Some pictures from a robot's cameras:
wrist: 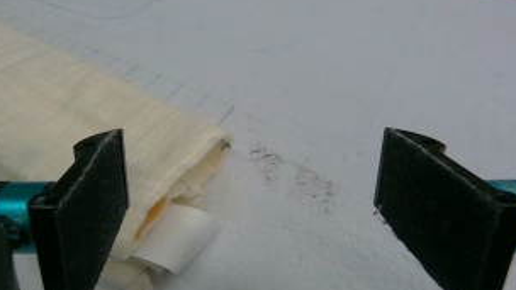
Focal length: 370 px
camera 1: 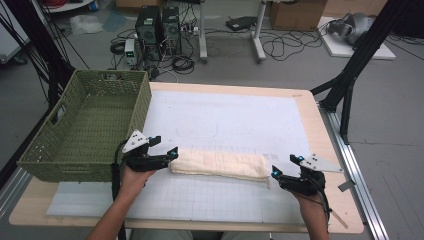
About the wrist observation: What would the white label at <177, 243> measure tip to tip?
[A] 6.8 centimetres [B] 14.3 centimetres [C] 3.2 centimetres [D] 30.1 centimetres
[C]
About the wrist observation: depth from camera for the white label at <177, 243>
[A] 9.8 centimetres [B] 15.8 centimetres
[B]
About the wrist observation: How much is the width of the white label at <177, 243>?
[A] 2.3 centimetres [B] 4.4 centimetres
[A]
